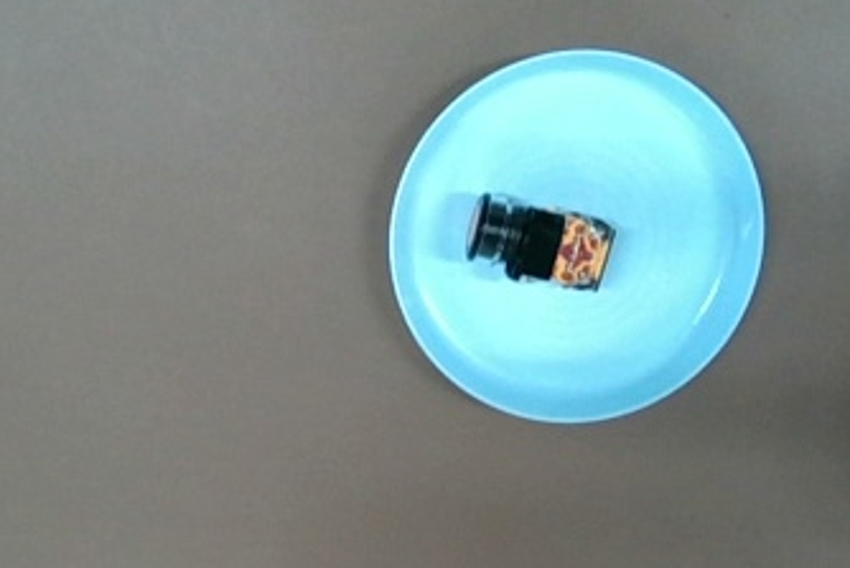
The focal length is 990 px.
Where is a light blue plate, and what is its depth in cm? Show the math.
Position in the image: (596, 133)
Endpoints: (390, 236), (762, 236)
Span in pixels = 762 − 390 = 372 px
Physical span ≈ 18.6 cm
Distance from the camera = focal length × physical span / span in pixels = 990 × 18.6 / 372 = 49.5 cm
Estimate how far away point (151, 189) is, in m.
0.508
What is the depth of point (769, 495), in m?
0.547
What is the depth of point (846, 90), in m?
0.486
